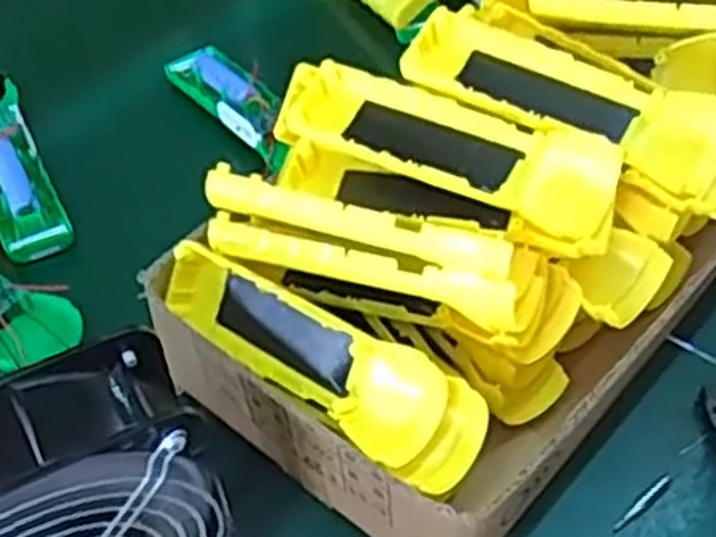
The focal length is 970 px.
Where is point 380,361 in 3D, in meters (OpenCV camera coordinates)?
(0.011, 0.042, 0.434)

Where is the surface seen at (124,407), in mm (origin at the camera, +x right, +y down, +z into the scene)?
(-93, 57, 396)

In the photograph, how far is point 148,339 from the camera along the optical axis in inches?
15.92

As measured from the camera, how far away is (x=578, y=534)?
1.593 feet

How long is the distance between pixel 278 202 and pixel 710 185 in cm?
21.4

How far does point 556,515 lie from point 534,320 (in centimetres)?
11.2

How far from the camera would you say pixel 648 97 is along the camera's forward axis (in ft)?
1.556

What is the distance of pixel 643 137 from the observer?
48.1 cm

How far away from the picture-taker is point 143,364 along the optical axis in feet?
1.329

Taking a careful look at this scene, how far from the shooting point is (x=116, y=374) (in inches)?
15.70

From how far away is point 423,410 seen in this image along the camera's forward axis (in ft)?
1.407

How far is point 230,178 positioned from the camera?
48.9 centimetres

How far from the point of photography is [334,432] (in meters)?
0.433

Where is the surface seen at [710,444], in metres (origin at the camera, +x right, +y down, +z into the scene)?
(0.194, 0.097, 0.516)
